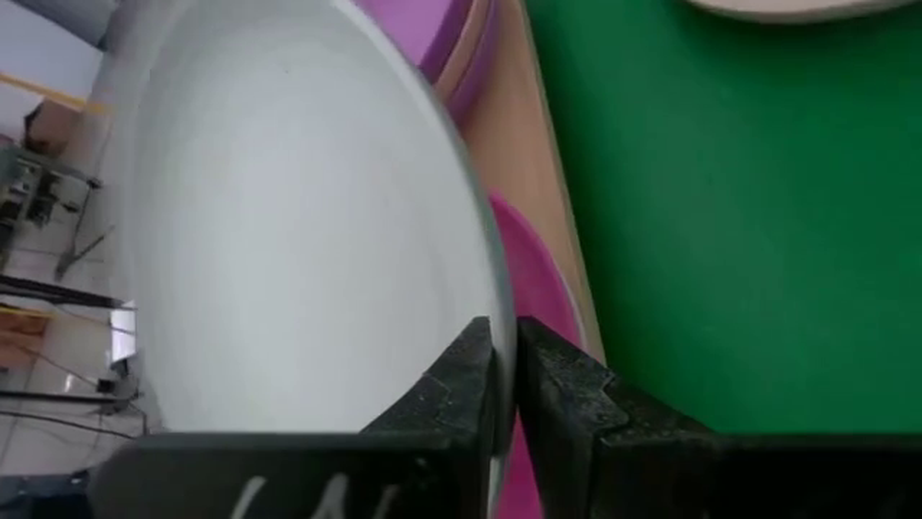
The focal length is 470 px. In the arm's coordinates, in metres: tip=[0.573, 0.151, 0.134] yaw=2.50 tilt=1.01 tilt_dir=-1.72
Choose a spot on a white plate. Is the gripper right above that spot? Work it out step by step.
White plate: pixel (319, 267)
Where the gripper would land: (662, 417)
Gap right in the picture ≈ -0.072 m
Gap up in the picture ≈ 0.041 m
Picture right, in the arm's axes = (cos(yaw), sin(yaw)) = (cos(2.50), sin(2.50)) = (-0.801, 0.598)
Picture up, in the arm's axes = (-sin(yaw), cos(yaw)) = (-0.598, -0.801)
Move = gap right · picture right + gap up · picture up = -0.072 · (-0.801, 0.598) + 0.041 · (-0.598, -0.801) = (0.033, -0.076) m
New position = tip + move = (0.573, 0.151) + (0.033, -0.076) = (0.606, 0.075) m
Distance to move = √(0.033² + (-0.076)²) = 0.083 m
Lined up (within 0.02 m)? 0.083 ≥ 0.02, so no
